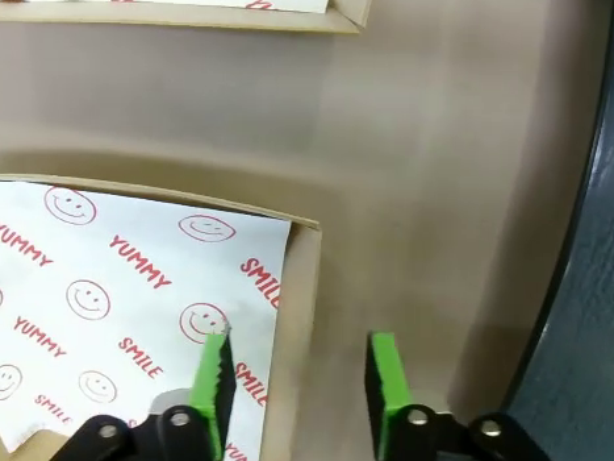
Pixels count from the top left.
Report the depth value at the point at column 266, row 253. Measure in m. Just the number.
0.156
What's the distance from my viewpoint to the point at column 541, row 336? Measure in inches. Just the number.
6.2
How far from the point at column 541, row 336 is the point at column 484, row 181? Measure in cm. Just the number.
6.1
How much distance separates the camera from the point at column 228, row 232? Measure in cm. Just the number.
14.8
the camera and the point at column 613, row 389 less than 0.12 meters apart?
no
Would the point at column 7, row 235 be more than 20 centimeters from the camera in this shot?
no
